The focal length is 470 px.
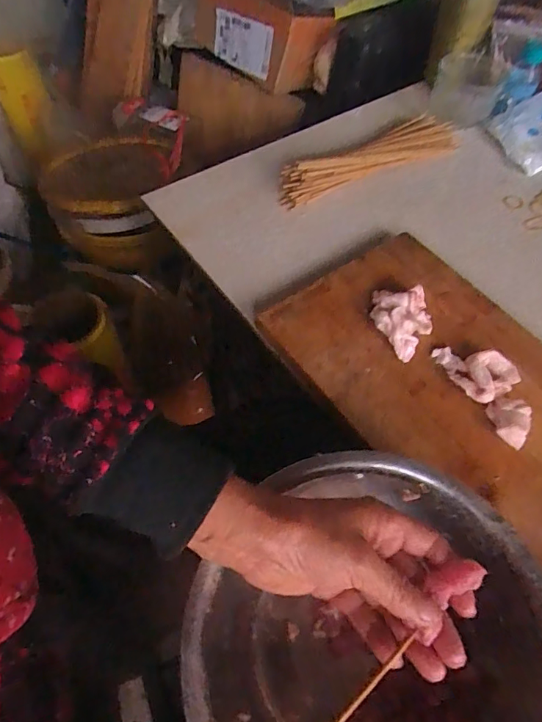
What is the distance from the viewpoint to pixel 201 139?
2.667ft

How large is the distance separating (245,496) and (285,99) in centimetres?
73.5

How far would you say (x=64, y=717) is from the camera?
0.280 m

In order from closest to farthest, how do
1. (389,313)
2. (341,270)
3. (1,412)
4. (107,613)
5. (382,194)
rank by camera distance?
(1,412), (107,613), (389,313), (341,270), (382,194)

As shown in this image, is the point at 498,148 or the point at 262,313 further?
the point at 498,148

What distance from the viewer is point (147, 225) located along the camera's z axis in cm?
74.4

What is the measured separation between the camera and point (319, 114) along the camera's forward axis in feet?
2.213

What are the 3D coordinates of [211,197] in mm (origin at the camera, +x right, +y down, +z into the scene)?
(-72, -198, 564)

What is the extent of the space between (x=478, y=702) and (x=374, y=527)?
0.151 metres

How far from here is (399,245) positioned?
0.496 m

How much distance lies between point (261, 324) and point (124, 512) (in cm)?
22.5

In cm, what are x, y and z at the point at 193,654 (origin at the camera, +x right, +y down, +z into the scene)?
(-4.5, 17.2, 27.3)

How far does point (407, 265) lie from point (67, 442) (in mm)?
368

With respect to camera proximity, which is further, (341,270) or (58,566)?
(341,270)

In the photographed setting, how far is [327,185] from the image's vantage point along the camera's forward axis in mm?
558

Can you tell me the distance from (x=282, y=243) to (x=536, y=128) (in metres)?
0.378

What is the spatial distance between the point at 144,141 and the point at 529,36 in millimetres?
608

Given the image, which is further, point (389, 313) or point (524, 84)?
point (524, 84)

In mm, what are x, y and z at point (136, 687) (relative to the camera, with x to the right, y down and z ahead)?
(-93, 224, 320)

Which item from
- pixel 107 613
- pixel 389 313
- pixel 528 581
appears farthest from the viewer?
pixel 389 313

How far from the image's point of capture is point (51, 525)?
1.025 feet

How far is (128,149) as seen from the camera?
0.812 meters

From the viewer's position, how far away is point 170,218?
54.7 centimetres
